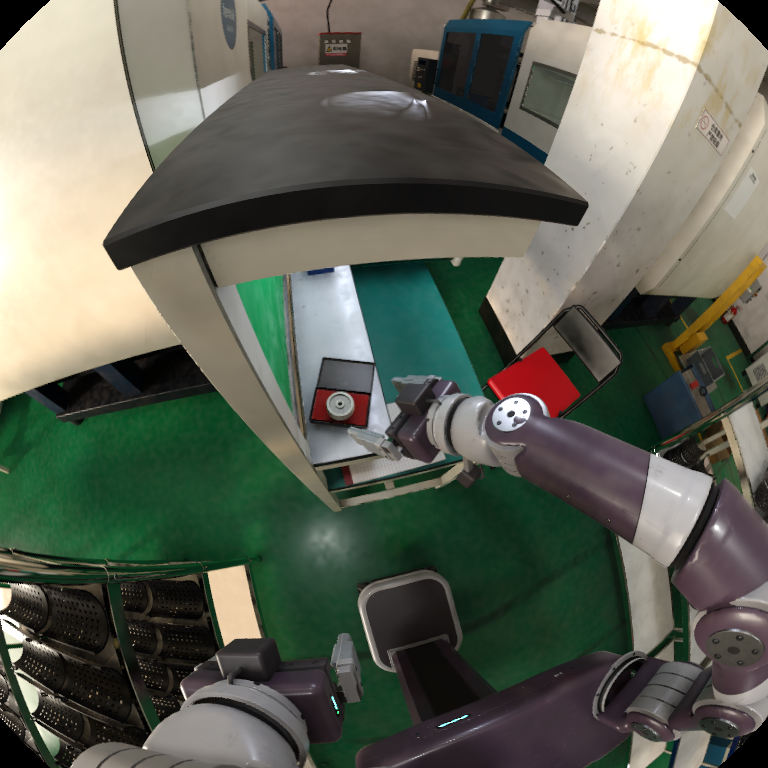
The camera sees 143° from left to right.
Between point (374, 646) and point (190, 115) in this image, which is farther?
point (374, 646)

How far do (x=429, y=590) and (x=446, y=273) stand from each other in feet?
7.16

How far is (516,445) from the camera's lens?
236 mm

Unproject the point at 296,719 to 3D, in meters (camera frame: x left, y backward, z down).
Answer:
(0.044, -0.083, 0.170)

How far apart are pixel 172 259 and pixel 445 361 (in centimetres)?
96.5

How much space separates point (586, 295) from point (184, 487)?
2388mm

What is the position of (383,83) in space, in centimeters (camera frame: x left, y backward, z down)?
(0.1, -30.4, -45.3)

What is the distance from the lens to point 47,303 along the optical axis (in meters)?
0.55

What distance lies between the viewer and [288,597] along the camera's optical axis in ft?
3.97

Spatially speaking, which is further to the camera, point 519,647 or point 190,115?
point 519,647

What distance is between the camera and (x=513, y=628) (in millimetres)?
1177

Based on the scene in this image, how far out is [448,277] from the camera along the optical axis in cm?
230.8

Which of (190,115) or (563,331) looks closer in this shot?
(190,115)

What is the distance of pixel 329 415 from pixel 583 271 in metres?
1.28

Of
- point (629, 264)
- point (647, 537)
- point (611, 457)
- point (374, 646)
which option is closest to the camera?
point (647, 537)

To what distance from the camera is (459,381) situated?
3.277ft

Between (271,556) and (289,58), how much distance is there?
891.0cm

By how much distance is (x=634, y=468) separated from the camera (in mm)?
152

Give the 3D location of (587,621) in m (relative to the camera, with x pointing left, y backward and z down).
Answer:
(-1.230, -1.161, 1.435)

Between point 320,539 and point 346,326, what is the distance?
116.7cm

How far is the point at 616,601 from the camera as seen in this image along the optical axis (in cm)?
120.5

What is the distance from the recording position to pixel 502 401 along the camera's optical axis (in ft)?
0.90

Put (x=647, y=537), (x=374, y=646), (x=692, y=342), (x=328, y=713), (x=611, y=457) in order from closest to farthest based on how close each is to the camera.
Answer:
1. (x=328, y=713)
2. (x=647, y=537)
3. (x=611, y=457)
4. (x=374, y=646)
5. (x=692, y=342)
